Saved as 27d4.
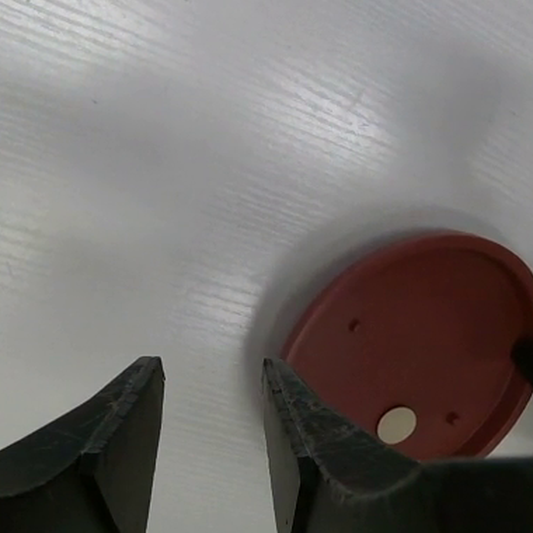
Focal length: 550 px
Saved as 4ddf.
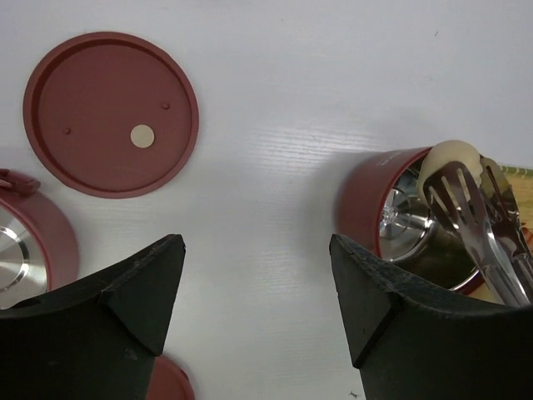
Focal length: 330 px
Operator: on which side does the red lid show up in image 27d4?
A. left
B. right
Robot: B.
